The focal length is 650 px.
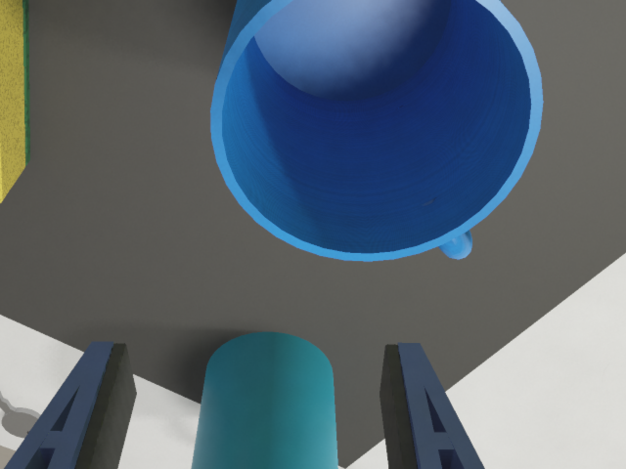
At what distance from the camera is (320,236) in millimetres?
201

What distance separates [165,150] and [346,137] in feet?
0.312

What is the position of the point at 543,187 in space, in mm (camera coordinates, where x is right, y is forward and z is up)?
(113, 321, 23)

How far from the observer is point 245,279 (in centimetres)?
35.3

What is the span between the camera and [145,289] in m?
0.356

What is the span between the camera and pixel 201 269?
0.348m

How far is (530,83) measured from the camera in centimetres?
16.6

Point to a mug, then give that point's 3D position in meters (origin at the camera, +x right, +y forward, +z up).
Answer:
(375, 120), at (0.026, 0.268, 0.047)

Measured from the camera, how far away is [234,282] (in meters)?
0.354

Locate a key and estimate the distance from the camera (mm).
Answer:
(12, 415), 414 mm

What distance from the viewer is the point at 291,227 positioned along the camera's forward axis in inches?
7.75

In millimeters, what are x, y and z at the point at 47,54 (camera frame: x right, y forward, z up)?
(-114, 276, 78)

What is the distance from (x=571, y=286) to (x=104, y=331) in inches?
10.47

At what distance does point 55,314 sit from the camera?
0.366 m

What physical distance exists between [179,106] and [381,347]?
186mm

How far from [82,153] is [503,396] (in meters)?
0.292
